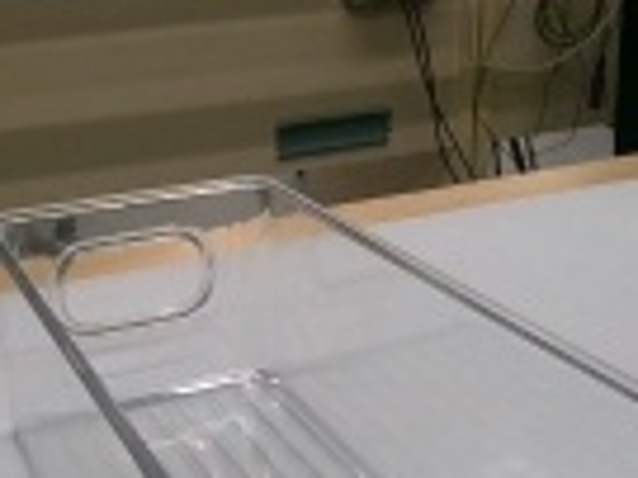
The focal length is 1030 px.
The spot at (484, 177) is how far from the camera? Its depth is about 6.1 feet.
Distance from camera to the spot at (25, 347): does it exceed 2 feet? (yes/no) No.
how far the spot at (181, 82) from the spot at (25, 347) About 4.3 feet.
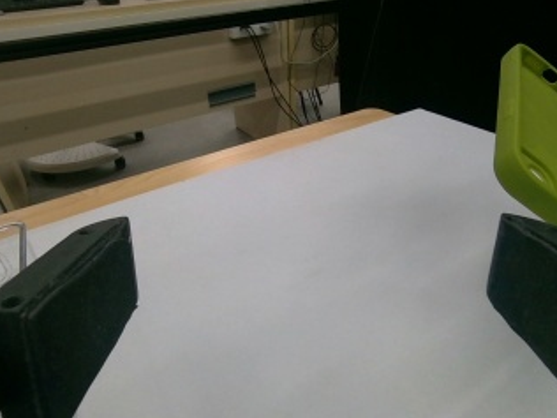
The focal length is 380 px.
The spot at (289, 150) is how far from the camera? Its depth is about 1.7 feet.
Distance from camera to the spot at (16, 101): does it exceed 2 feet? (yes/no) Yes.
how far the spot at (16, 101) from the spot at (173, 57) About 1.7 feet.
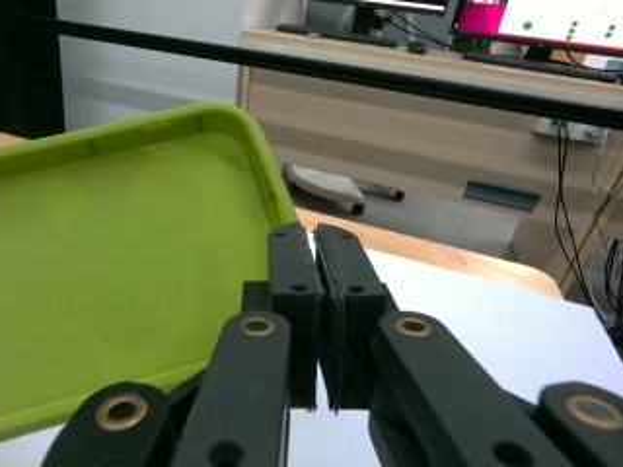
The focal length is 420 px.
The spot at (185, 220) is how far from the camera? Its depth is about 0.3 feet.
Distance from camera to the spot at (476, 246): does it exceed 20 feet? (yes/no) No.
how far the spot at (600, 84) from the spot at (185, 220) About 4.6 feet.
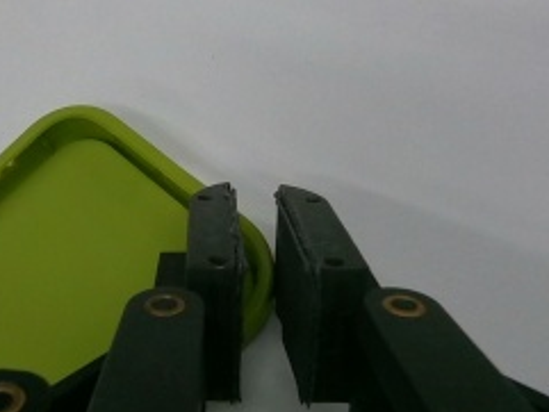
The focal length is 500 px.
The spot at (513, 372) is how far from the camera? Its depth is about 0.4 feet.
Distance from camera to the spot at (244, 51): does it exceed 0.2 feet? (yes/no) Yes.
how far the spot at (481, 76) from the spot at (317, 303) About 0.3 feet.
